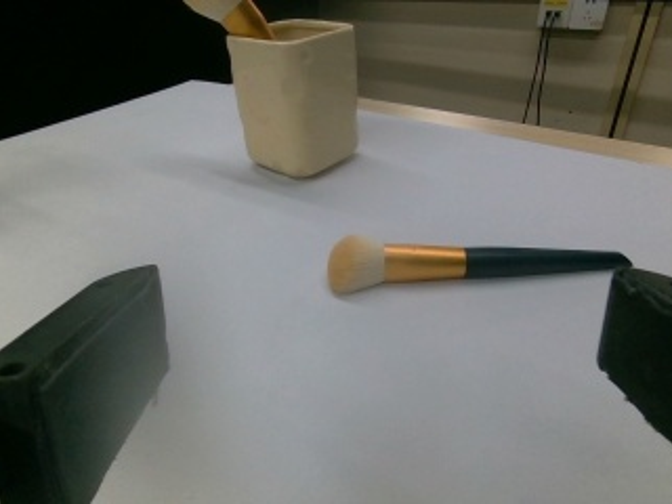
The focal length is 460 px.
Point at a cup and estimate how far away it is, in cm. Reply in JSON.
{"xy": [295, 70], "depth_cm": 32.6}
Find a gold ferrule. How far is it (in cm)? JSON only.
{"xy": [418, 263], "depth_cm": 25.7}
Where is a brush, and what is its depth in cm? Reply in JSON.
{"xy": [368, 263], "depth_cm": 25.1}
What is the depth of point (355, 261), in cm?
25.0
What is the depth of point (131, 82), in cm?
92.9
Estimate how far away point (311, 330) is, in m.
0.237
